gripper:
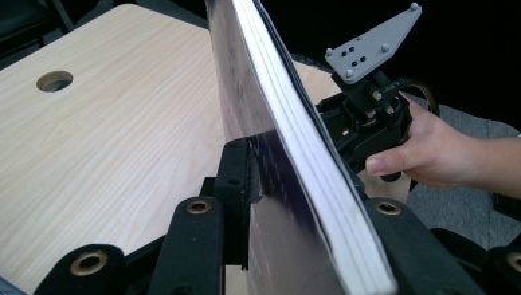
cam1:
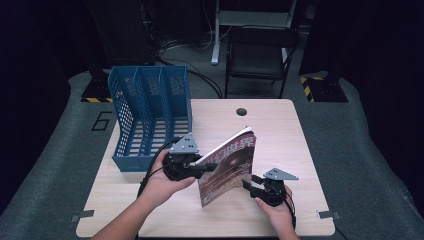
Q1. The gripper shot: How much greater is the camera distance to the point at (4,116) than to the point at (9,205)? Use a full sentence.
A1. The range offset of the point at (4,116) beyond the point at (9,205) is 7.5 centimeters.

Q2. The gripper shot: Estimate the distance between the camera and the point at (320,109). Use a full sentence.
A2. The distance from the camera to the point at (320,109) is 31.4 centimeters.

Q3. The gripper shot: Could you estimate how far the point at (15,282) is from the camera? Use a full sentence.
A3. Looking through the camera, the point at (15,282) is about 26.3 centimeters away.

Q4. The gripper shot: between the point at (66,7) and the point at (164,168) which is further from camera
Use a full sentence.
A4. Comparing the point at (66,7) with the point at (164,168), the object at greater depth is the point at (66,7).

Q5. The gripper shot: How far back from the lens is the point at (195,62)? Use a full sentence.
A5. From the lens, the point at (195,62) is about 49.0 centimeters away.

